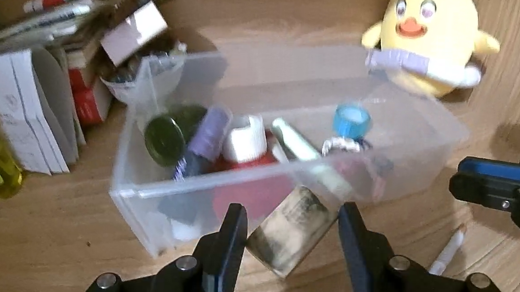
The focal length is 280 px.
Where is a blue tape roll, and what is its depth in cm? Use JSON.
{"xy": [352, 121], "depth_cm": 29.1}
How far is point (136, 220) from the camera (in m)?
0.14
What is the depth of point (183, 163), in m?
0.17
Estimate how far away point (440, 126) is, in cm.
22.7
